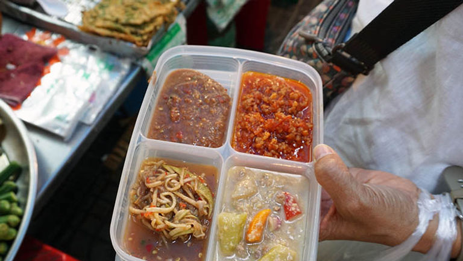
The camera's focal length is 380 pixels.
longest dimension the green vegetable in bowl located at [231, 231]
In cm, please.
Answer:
3.8
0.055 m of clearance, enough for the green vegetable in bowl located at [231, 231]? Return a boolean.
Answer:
True
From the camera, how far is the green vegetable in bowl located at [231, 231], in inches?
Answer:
13.4
